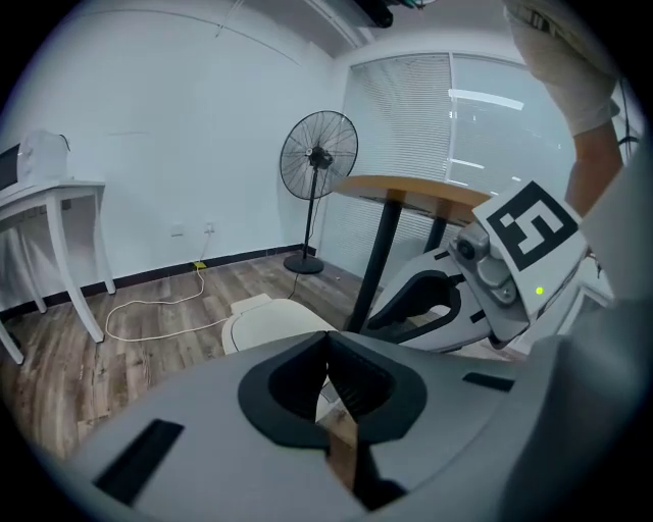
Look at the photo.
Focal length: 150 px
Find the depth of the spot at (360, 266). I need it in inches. Roughly 61 in
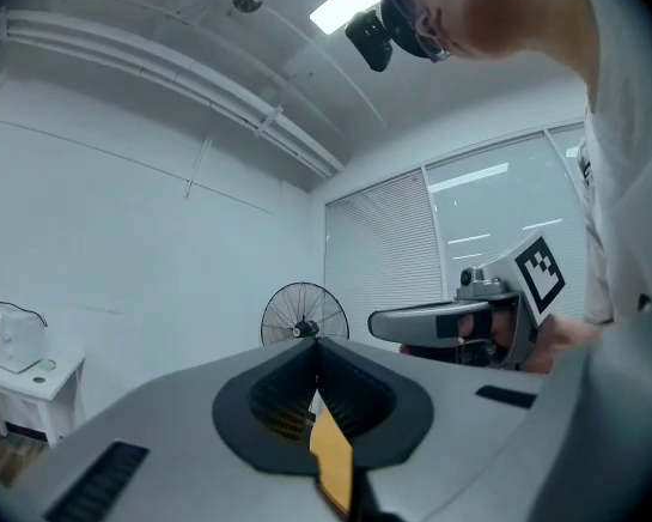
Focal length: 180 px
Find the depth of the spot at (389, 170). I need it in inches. Roughly 61 in
